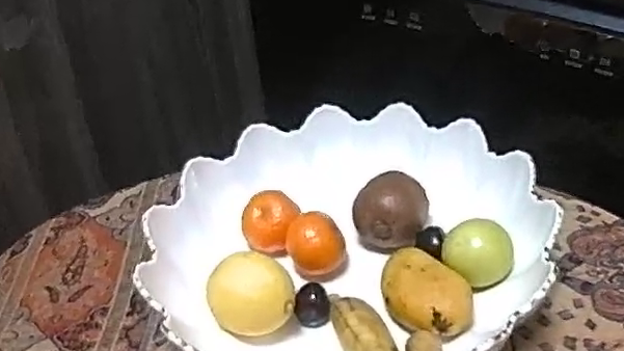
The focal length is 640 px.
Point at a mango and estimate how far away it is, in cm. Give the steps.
Location: (426, 290)
Endpoints: (383, 269), (471, 327)
Apparent span = √((471 - 383)² + (327 - 269)²) = 105 px
Physical span ≈ 7.0 cm
Depth = focal length · physical span / apparent span = 640 · 7.0 / 105 = 42.7 cm
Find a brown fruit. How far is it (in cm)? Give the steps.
Location: (390, 207)
Endpoints: (353, 223), (427, 198)
Apparent span = √((427 - 353)² + (223 - 198)²) = 78 px
Physical span ≈ 5.6 cm
Depth = focal length · physical span / apparent span = 640 · 5.6 / 78 = 45.9 cm
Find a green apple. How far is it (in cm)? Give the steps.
Location: (477, 251)
Endpoints: (453, 227), (509, 276)
Apparent span = √((509 - 453)² + (276 - 227)²) = 74 px
Physical span ≈ 5.0 cm
Depth = focal length · physical span / apparent span = 640 · 5.0 / 74 = 43.2 cm
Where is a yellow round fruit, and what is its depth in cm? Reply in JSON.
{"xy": [250, 293], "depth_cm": 39.4}
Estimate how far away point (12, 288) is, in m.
0.47
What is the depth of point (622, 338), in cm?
41.8
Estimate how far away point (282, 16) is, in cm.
68.2
